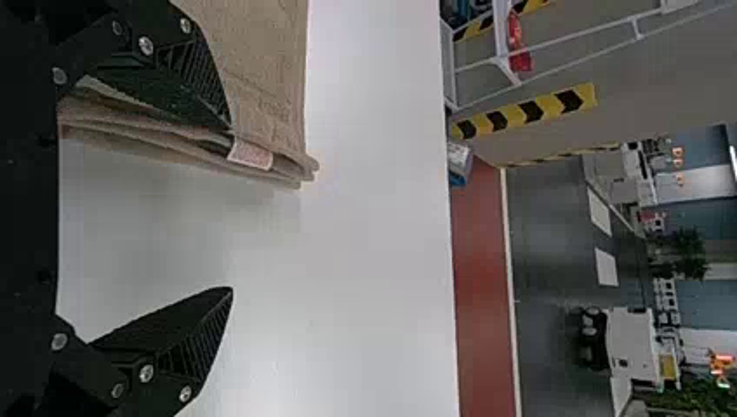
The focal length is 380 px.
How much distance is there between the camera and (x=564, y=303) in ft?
13.295

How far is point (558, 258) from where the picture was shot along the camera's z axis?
413.0 cm

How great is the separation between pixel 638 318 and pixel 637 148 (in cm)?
552.0

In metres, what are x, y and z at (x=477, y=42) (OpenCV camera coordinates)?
(0.631, -1.009, 2.303)

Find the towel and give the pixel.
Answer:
(261, 79)

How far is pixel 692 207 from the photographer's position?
1179.5 centimetres

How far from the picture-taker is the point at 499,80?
2143mm

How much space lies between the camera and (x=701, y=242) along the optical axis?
38.620ft

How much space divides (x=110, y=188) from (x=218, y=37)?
4.87 inches

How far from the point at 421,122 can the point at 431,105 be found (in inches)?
1.64

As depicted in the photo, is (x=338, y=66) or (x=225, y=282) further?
(x=338, y=66)

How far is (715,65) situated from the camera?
1.584 meters

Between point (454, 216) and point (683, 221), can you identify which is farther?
point (683, 221)

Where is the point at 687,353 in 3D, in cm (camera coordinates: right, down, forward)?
(977.1, 458.1, 1167.3)

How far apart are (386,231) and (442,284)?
11.4 centimetres

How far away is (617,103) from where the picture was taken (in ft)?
6.230

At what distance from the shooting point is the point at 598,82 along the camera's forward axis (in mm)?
1834

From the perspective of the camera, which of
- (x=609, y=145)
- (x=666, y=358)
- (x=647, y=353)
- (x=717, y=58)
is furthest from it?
(x=666, y=358)
